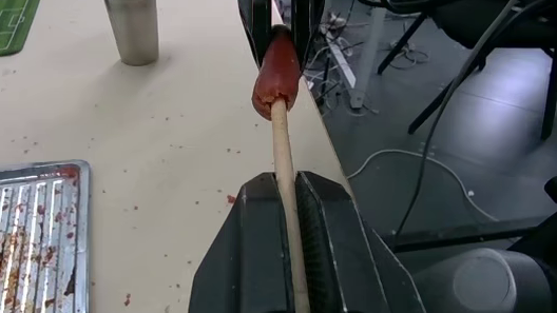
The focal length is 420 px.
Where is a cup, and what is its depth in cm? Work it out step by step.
Position in the image: (131, 20)
Opposite edges: (111, 23), (157, 20)
Apparent size = √((157 − 111)² + (23 − 20)²) = 46 px
Actual size ≈ 5.5 cm
Depth = focal length × actual size / apparent size = 420 × 5.5 / 46 = 50.2 cm
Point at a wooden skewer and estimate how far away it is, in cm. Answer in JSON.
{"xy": [284, 164], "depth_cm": 10.0}
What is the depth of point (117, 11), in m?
0.459
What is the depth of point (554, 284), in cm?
38.4
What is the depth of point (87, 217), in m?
0.317
